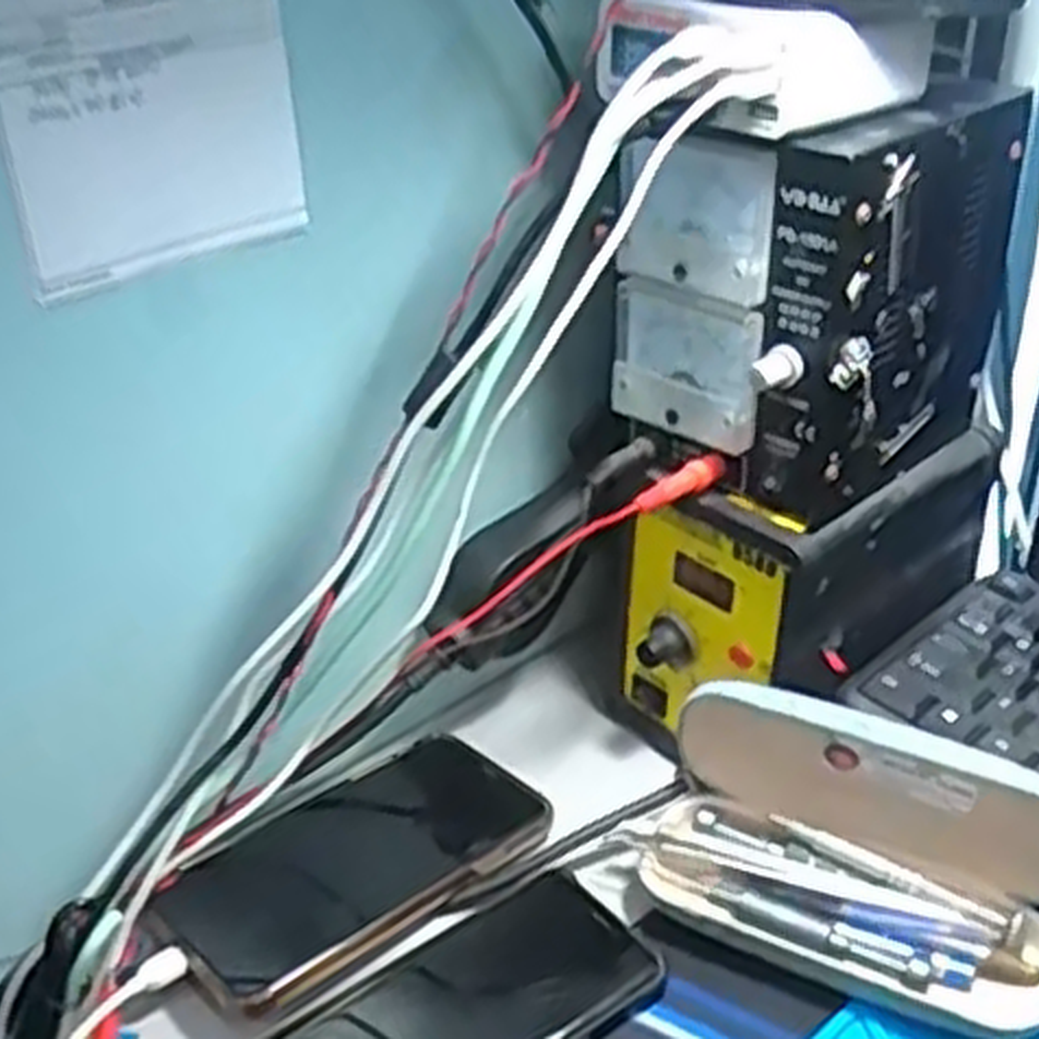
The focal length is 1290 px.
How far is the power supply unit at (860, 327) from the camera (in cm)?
53.3
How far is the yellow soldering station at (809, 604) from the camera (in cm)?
59.1
